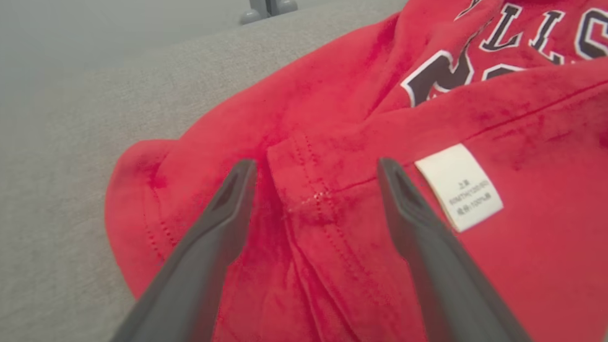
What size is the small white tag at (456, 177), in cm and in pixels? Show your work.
True span ≈ 3.1 cm
Edges: (440, 151), (482, 220)
Apparent span = √((482 − 440)² + (220 − 151)²) = 81 px
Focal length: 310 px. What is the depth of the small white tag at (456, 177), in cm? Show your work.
Distance from the camera = focal length × true span ÷ apparent span = 310 × 3.1 ÷ 81 = 11.9 cm
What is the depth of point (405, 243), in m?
0.079
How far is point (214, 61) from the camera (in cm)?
23.8
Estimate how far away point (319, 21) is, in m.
0.281
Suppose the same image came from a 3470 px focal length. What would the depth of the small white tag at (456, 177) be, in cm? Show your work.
Distance from the camera = focal length × true span ÷ apparent span = 3470 × 3.1 ÷ 81 = 132.8 cm
